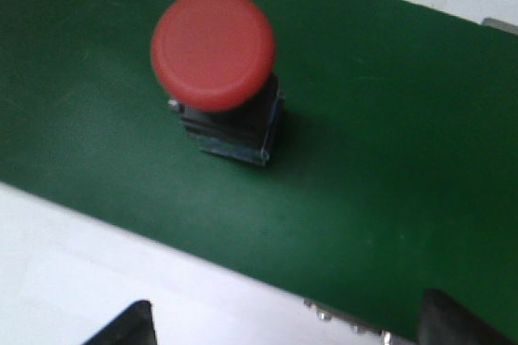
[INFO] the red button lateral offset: Left: 24 mm.
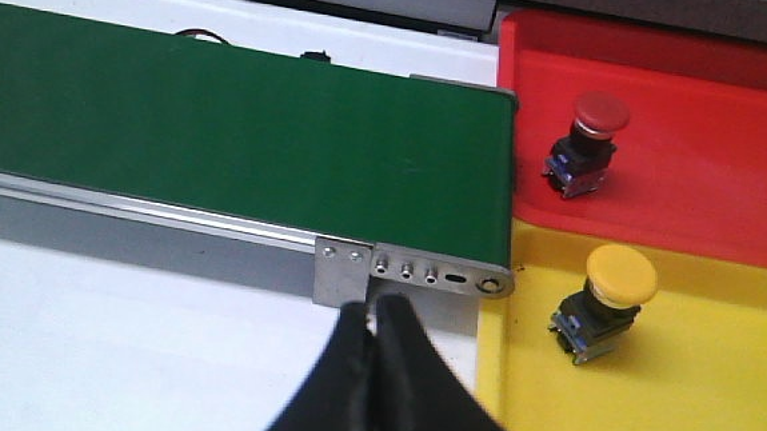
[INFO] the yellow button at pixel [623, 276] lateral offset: Right: 132 mm.
